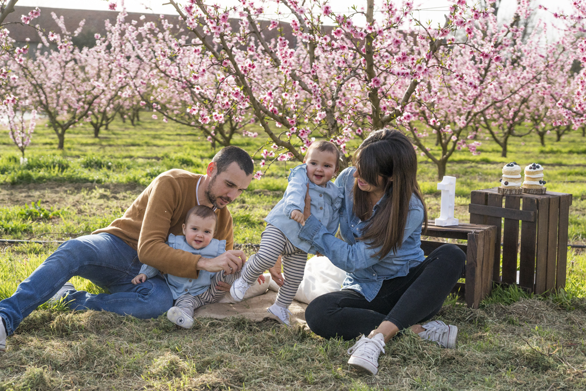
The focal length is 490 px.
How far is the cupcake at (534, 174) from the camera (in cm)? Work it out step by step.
Opposite edges: (534, 162), (534, 188)
Real size: about 18.3 cm
Size in the image = 188 - 162 = 26 px
Depth = focal length * real size / size in the image = 490 * 18.3 / 26 = 344.9 cm
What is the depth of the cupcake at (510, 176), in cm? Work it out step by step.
Opposite edges: (513, 161), (513, 188)
Real size: about 19.4 cm
Size in the image = 188 - 161 = 27 px
Depth = focal length * real size / size in the image = 490 * 19.4 / 27 = 352.1 cm
